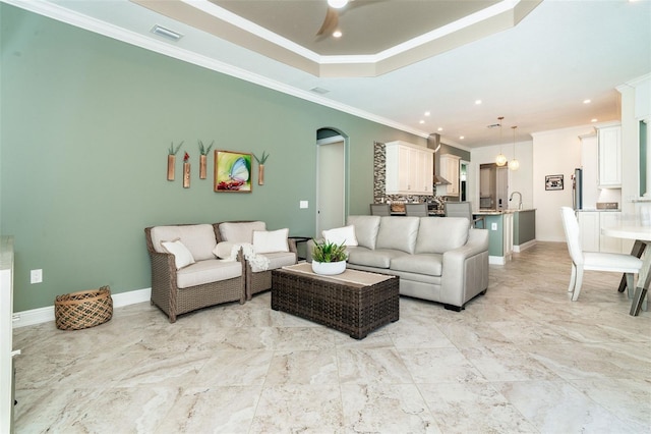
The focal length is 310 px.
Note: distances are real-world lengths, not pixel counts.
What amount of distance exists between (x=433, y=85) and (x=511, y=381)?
424 centimetres

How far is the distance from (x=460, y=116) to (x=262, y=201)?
4596 mm

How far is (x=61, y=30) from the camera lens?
2.93 meters

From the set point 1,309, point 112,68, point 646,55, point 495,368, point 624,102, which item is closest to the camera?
point 1,309

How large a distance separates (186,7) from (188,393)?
345 cm

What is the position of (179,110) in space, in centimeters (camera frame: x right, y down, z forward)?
(-173, -126, 370)

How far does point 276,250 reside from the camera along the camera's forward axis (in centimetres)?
395

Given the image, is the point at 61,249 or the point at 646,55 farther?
the point at 646,55

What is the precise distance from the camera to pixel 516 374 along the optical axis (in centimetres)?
193

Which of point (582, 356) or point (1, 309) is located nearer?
point (1, 309)

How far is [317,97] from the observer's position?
17.4ft

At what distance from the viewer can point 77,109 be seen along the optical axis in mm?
3025

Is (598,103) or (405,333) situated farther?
(598,103)

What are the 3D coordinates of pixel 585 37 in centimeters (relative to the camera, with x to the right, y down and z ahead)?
(289, -199, 346)

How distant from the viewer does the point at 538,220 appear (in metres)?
8.50

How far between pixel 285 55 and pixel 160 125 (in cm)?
180

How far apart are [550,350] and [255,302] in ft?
8.79

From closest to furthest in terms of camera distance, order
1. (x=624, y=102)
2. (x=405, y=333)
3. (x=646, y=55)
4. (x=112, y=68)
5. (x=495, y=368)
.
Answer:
(x=495, y=368) → (x=405, y=333) → (x=112, y=68) → (x=646, y=55) → (x=624, y=102)

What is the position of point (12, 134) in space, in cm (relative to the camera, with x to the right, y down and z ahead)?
(-271, -71, 270)

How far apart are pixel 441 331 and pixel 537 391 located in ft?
2.94

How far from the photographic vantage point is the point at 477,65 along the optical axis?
161 inches

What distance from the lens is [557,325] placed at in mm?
2727

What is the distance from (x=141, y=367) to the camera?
204cm
